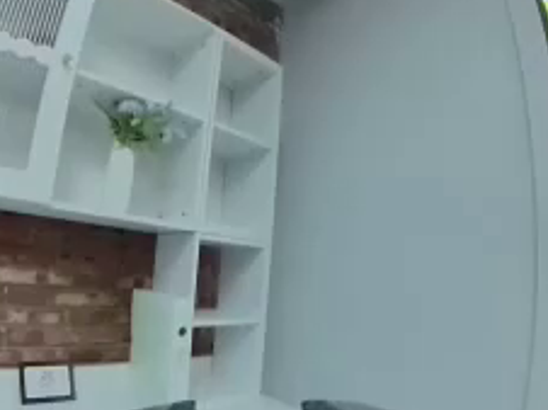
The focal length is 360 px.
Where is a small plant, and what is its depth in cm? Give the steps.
Location: (144, 127)
Edges: (112, 132), (171, 112)
Size in pixels = √((171 − 112)² + (132 − 112)²) = 62 px
Real size ≈ 16.6 cm
Distance = focal length × real size ÷ size in pixels = 360 × 16.6 ÷ 62 = 96.4 cm
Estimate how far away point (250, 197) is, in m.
1.28
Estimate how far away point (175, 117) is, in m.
1.02
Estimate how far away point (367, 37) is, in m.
1.45
